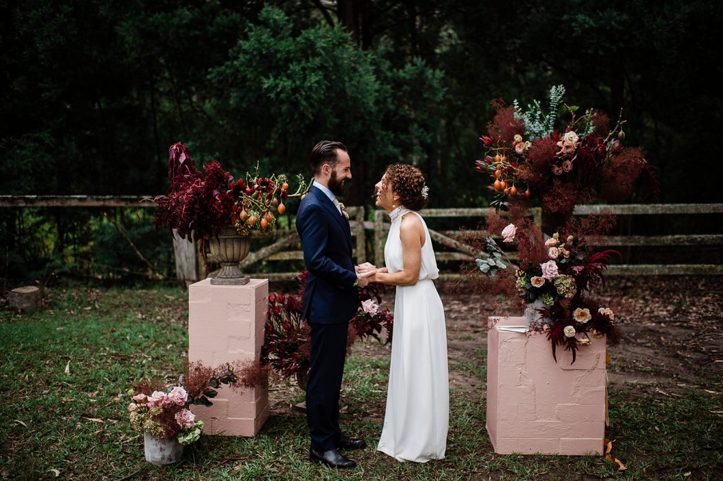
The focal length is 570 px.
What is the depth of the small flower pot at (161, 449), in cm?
405.1
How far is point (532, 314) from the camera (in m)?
4.258
